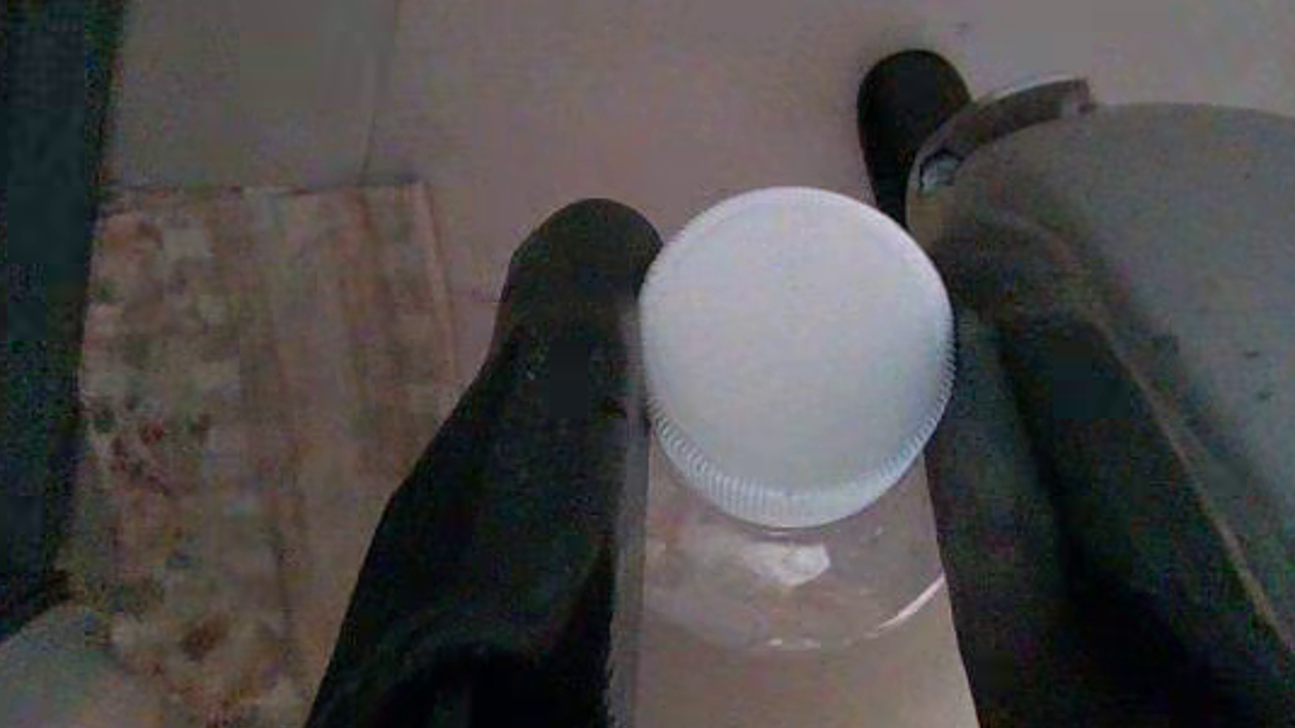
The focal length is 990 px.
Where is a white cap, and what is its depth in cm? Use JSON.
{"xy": [792, 310], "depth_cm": 8.5}
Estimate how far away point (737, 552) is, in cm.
10.0
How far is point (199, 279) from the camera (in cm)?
68.4
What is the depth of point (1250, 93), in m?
0.59
